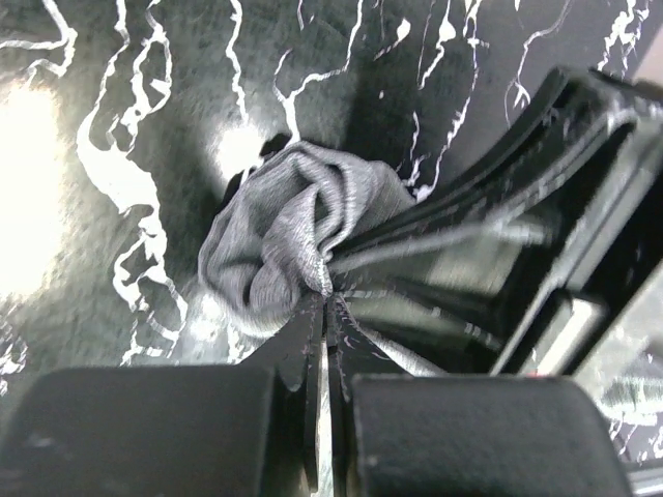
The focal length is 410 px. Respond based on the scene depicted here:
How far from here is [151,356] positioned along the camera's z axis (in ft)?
0.546

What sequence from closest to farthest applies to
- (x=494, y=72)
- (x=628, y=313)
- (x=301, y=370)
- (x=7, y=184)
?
1. (x=301, y=370)
2. (x=628, y=313)
3. (x=7, y=184)
4. (x=494, y=72)

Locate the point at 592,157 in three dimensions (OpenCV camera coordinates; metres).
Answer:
(0.063, -0.023, 0.097)

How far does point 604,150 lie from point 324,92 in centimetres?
10.0

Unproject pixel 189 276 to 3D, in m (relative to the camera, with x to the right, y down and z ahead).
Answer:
(-0.057, 0.010, 0.161)

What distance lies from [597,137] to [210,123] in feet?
0.390

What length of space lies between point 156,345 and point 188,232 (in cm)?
5.0

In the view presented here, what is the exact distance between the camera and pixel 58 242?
0.139 metres

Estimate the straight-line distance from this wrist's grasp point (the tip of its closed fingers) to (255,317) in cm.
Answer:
2.8

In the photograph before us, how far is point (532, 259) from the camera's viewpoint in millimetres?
116

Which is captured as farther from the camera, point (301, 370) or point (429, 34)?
point (429, 34)

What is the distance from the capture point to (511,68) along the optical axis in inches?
7.33

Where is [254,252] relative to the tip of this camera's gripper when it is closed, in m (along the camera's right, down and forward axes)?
(-0.028, -0.019, 0.007)

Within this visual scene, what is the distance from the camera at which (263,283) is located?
15.0 centimetres

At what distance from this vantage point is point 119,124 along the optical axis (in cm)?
13.4

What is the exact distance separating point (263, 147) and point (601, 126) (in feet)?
0.360

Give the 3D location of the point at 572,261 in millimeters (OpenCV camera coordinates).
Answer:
(62, 2, 103)

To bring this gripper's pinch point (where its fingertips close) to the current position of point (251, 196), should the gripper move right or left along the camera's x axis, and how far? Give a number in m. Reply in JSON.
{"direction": "left", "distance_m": 0.029}

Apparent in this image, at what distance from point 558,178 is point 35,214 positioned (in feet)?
0.518

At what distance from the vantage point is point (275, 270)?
0.148 m

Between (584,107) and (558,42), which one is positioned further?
(558,42)

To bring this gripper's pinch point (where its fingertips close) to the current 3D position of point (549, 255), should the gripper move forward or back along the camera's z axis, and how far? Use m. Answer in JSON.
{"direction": "back", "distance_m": 0.041}

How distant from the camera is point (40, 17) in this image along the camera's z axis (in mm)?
118

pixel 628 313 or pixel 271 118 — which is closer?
pixel 628 313

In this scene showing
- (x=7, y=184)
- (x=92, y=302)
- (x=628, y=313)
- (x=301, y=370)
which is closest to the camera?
(x=301, y=370)

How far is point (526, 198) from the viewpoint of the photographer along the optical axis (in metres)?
0.100

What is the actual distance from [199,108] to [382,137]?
7.5cm
